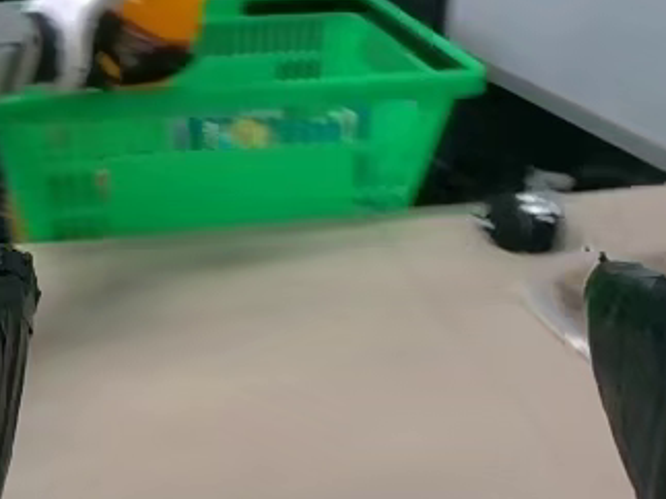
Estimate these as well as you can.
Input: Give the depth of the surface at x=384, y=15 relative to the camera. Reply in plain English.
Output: Roughly 79.8 centimetres.
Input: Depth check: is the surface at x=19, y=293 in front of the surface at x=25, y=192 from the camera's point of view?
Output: yes
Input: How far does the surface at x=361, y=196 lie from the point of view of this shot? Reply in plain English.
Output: Maybe 68.5 centimetres.
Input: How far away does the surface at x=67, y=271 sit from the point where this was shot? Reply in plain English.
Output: 57.8 centimetres.
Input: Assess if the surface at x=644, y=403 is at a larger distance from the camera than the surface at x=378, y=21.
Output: no
